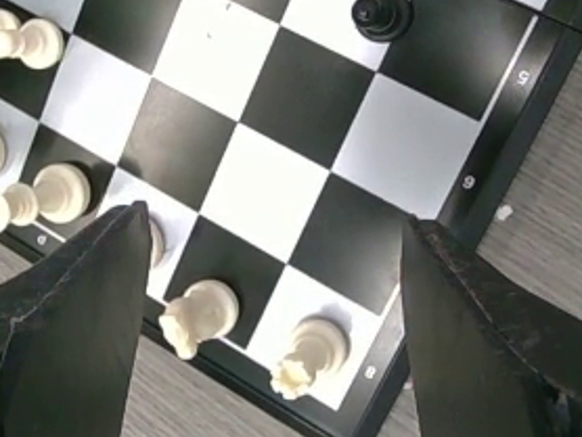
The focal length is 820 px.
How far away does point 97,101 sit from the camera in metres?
0.255

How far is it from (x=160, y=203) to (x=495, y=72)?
108 mm

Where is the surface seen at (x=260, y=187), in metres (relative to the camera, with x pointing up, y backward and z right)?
(0.010, -0.242, -0.009)

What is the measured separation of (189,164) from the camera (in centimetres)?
24.9

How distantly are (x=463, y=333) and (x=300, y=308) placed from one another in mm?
147

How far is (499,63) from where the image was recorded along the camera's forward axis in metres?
0.213

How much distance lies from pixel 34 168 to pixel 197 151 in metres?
0.060

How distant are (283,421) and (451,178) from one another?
91 mm

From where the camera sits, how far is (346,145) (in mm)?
231

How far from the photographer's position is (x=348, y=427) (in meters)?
0.249

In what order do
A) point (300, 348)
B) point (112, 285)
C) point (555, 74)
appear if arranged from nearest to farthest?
point (112, 285) < point (555, 74) < point (300, 348)

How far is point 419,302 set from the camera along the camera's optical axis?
13.1 cm

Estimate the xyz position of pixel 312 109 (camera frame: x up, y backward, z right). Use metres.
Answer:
(0.031, -0.232, 0.006)

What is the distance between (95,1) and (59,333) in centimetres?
17.5

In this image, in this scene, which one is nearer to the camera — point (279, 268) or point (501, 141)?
point (501, 141)

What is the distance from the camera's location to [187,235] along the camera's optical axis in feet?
0.832

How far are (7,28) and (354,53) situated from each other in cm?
11.3

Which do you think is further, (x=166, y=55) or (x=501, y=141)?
(x=166, y=55)

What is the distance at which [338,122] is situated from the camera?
0.757 ft

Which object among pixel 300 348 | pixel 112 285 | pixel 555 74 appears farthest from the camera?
pixel 300 348

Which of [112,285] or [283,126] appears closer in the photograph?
[112,285]

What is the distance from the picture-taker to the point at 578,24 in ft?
0.674

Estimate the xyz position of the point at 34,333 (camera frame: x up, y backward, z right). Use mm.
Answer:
(-12, -90, -28)
